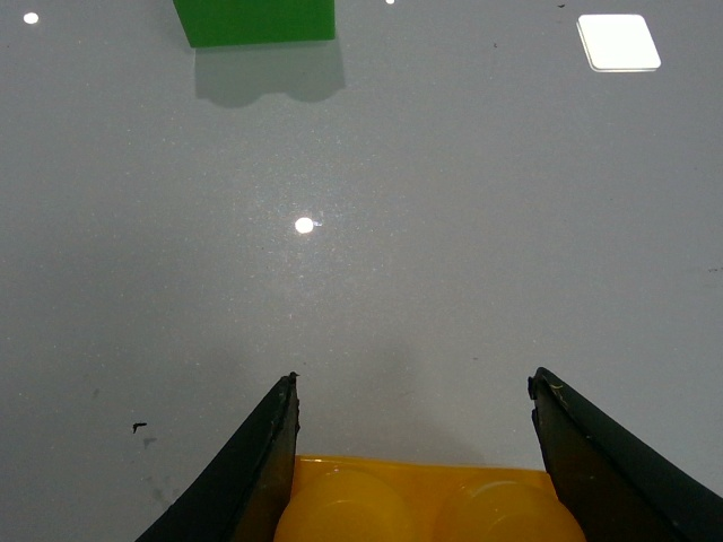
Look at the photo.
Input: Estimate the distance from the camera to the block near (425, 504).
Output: 3.1 in from the camera.
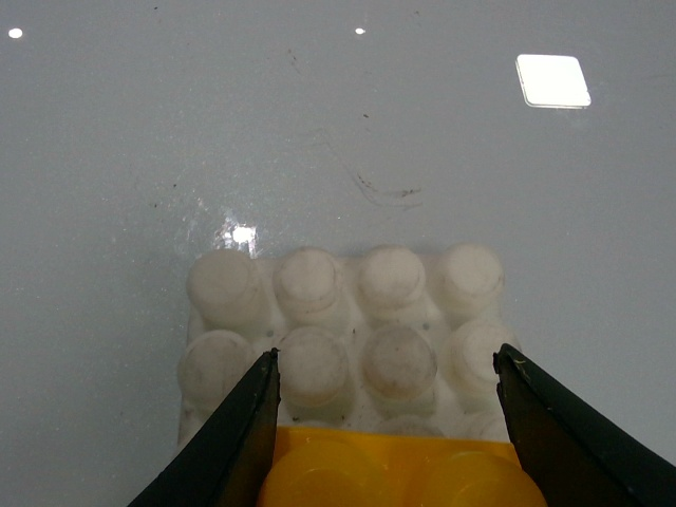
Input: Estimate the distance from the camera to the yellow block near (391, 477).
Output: 3.2 in from the camera.
